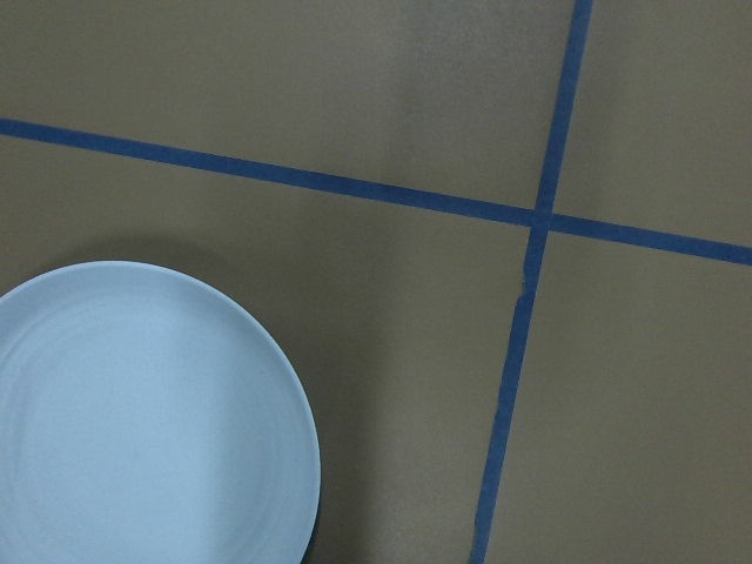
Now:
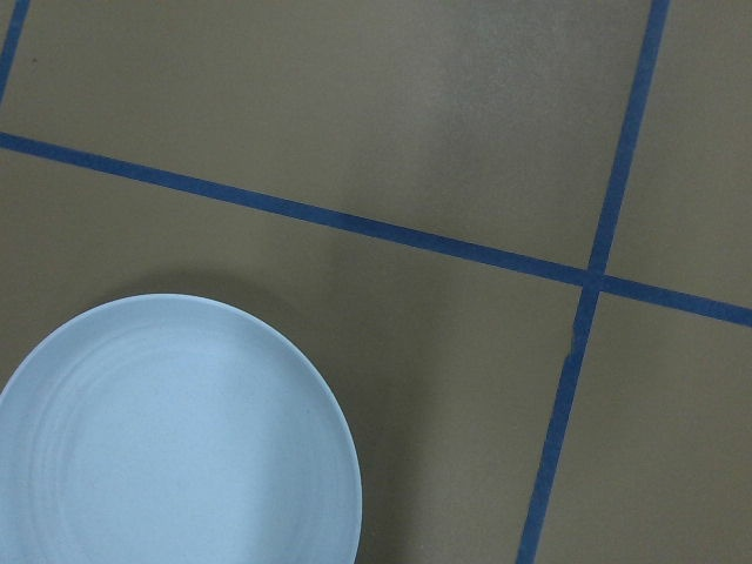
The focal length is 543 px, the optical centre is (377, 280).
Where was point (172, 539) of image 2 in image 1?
[134, 510]
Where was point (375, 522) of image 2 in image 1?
[338, 476]
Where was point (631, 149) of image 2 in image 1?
[574, 83]
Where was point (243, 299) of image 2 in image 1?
[187, 262]
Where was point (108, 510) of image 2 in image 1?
[66, 486]
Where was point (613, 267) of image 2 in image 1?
[561, 205]
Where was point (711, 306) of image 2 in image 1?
[659, 238]
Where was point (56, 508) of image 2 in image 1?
[12, 488]
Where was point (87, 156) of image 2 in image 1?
[8, 123]
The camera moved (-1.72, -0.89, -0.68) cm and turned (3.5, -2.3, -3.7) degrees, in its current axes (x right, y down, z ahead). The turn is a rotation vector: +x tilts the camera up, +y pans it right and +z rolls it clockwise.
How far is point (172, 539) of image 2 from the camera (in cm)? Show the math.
Match in image 1: (134, 510)
Lens distortion: small
Without the rotation = (134, 510) rotated by (-3.5, 2.3, 3.7) degrees = (138, 530)
Shift in x = 138 - 172 = -34 px
Pixels from centre = 138 - 377 = -239 px
Depth = (focal length × move right - pixels from centre × move ahead) / shift = (543 × (-1.72) - (-239) × (-0.68)) / (-34) = (-933.96 - 162.52) / (-34) = -1096.48 / (-34) = 32.2 cm
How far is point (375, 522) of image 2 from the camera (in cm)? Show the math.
Match in image 1: (338, 476)
Lens distortion: small
Without the rotation = (338, 476) rotated by (-3.5, 2.3, 3.7) degrees = (345, 511)
Shift in x = 345 - 375 = -30 px
Pixels from centre = 345 - 377 = -32 px
Depth = (focal length × move right - pixels from centre × move ahead) / shift = (543 × (-1.72) - (-32) × (-0.68)) / (-30) = (-933.96 - 21.76) / (-30) = -955.72 / (-30) = 31.9 cm
